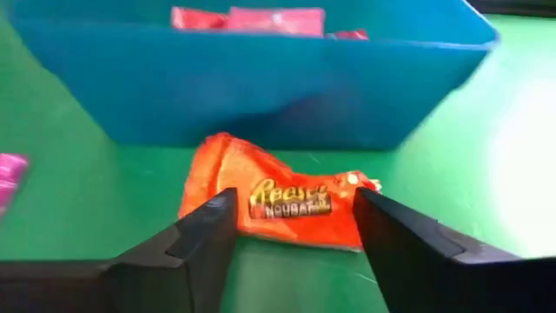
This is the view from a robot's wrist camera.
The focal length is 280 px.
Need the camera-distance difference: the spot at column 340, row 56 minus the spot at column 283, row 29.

-7.3 cm

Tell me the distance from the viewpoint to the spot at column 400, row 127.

14.0 cm

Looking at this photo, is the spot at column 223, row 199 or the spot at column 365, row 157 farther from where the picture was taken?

the spot at column 365, row 157

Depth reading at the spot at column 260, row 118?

13.1 cm

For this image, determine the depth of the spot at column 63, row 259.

10.5 cm

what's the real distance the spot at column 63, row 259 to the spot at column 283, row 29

16.2 cm

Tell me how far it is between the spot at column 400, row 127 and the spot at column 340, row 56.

5.8 cm

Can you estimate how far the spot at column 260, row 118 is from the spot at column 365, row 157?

6.1 cm

